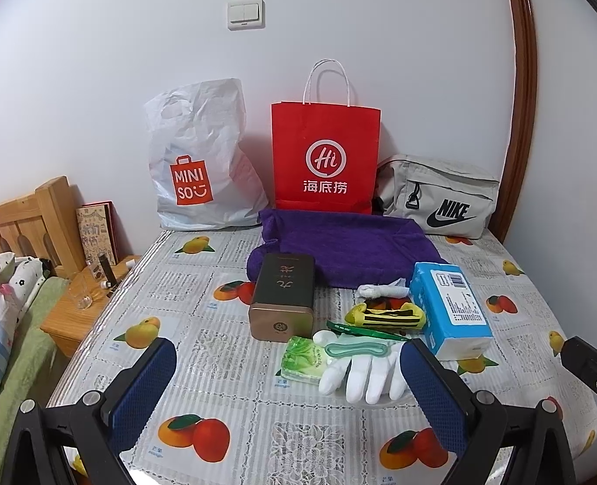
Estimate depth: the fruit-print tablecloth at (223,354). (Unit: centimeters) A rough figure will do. About 32cm from the camera.
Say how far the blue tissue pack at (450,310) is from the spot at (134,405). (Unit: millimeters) 371mm
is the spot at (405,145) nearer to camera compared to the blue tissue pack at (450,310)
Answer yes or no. No.
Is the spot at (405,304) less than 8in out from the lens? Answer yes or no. No.
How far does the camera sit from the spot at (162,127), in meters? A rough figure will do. It's about 0.45m away.
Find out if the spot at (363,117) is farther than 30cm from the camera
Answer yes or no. Yes.
